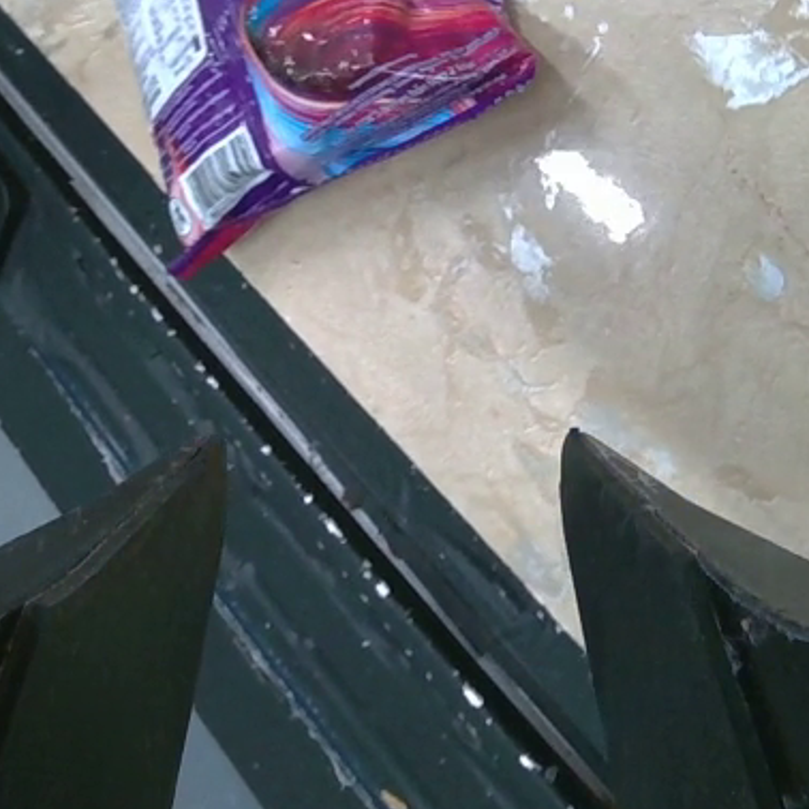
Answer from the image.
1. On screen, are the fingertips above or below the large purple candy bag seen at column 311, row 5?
below
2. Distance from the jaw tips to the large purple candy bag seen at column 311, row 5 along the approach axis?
11.8 cm
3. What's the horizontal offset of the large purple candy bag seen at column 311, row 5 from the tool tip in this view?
left 2.0 cm
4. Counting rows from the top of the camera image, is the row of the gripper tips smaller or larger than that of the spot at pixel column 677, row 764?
smaller
